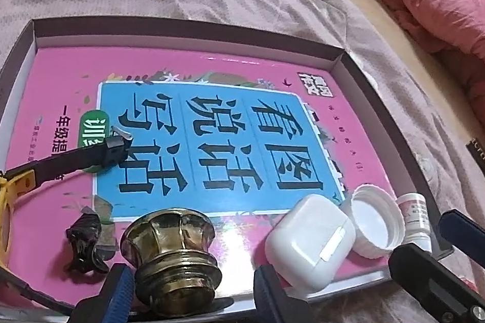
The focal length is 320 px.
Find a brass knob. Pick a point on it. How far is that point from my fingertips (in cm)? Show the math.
Where the fingertips would meet: at (195, 272), depth ~ 13.1 cm
Brass knob: at (174, 254), depth ~ 11.9 cm
Ahead = object depth - fingertip depth = 11.9 - 13.1 = -1.2 cm
Right of the fingertips ~ -0.8 cm
Down from the fingertips ~ -1.0 cm
Straight-line distance = sqrt(ahead**2 + right**2 + down**2) = sqrt((-1.2)**2 + (-0.8)**2 + (-1.0)**2) = 1.8 cm
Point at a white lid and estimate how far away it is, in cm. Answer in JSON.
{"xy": [375, 221], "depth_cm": 19.2}
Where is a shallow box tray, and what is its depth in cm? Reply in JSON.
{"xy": [14, 80], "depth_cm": 18.6}
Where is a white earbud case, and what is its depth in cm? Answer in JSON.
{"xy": [309, 244], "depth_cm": 15.9}
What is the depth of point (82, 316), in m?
0.082
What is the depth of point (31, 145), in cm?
17.8
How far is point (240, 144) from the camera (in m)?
0.212
